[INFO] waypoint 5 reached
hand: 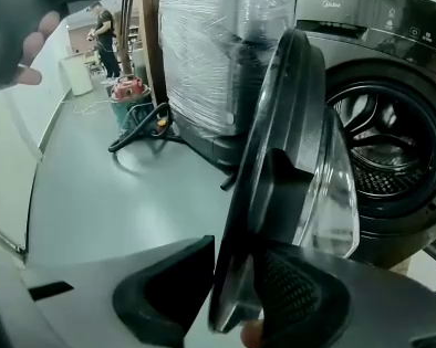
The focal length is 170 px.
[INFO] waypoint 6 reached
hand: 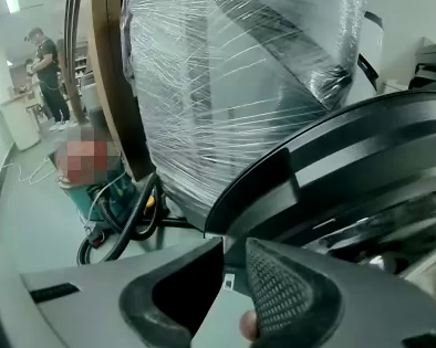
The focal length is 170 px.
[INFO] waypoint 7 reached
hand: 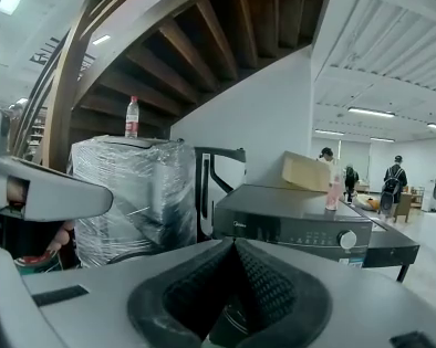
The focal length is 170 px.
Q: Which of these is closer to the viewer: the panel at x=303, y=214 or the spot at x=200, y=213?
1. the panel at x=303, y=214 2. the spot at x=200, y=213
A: 1.
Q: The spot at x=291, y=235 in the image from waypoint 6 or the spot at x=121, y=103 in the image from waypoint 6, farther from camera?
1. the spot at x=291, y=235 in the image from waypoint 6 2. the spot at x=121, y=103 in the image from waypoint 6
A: 2.
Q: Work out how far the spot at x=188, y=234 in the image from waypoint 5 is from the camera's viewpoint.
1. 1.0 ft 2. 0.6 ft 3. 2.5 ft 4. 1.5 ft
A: 3.
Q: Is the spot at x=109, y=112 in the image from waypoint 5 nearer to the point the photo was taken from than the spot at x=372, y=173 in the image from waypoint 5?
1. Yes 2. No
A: 2.
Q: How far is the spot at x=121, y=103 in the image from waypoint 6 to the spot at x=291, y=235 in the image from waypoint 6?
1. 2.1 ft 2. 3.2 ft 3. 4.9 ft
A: 2.
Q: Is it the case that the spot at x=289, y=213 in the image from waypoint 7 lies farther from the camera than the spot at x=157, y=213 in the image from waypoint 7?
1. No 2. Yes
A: 1.
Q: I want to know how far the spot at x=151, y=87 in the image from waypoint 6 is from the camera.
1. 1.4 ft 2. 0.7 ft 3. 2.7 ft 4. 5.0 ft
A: 1.
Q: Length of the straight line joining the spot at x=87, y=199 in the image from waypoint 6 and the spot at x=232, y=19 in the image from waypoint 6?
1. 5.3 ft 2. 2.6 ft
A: 2.
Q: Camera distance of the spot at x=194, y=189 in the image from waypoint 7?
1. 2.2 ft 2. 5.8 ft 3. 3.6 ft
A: 3.
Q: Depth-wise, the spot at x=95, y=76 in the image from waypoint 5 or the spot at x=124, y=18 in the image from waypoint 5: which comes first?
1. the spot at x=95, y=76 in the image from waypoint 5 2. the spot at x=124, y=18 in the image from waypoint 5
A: 2.
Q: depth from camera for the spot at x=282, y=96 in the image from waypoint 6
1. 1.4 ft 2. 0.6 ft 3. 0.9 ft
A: 3.
